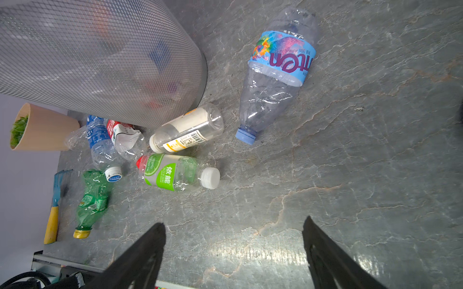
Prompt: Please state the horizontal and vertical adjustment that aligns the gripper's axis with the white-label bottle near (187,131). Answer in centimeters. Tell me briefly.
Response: Move 7.7 cm to the left and 2.8 cm down.

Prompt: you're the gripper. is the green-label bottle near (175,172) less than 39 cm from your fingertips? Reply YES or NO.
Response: YES

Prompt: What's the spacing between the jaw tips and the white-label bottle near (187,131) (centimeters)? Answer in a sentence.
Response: The distance separating the white-label bottle near (187,131) from the fingertips is 21.2 cm.

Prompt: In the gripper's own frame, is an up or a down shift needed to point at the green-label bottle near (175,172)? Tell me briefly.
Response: Move down.

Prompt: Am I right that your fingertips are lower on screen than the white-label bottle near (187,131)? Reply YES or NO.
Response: YES.

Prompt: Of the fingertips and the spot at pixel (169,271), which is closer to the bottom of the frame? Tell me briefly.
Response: The spot at pixel (169,271) is closer to the bottom edge than the fingertips.

